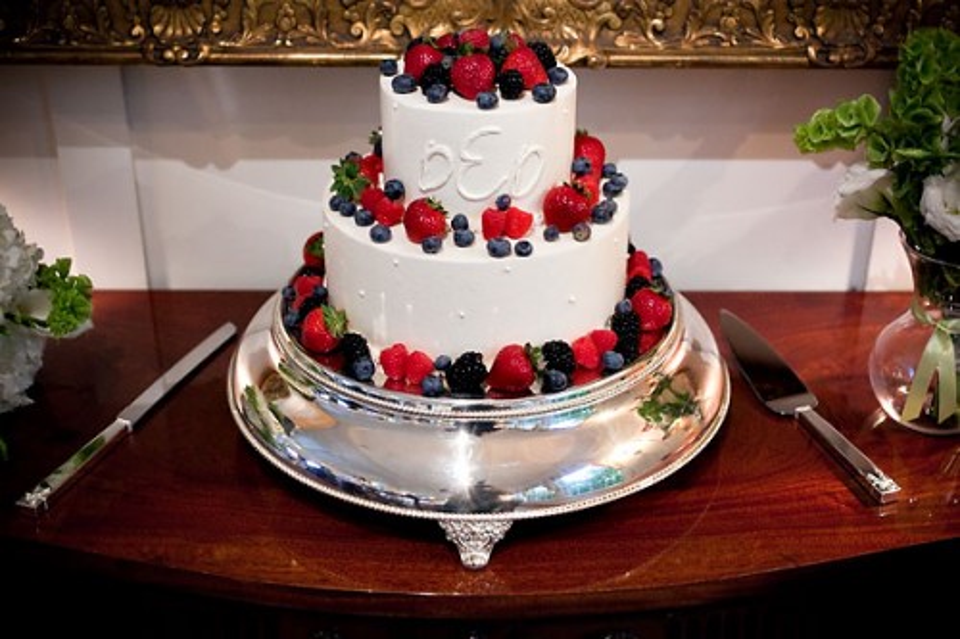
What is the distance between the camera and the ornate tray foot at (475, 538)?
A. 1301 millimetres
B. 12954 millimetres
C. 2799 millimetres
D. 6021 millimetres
A
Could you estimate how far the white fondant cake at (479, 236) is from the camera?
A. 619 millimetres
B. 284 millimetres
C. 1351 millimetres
C
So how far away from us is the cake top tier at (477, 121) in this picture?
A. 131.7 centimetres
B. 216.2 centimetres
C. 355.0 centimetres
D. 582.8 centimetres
A
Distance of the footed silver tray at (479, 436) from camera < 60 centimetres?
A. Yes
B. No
B
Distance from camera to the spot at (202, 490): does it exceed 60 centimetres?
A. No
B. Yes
B
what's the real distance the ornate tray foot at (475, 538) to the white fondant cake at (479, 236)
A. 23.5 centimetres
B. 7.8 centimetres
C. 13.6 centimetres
A
